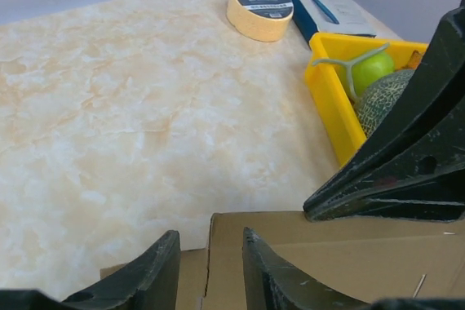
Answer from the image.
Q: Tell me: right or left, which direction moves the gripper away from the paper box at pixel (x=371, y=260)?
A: left
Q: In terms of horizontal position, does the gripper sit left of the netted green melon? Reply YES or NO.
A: YES
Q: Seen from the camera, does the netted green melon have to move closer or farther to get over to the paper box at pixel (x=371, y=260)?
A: closer
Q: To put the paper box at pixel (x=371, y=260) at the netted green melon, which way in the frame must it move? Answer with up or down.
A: up
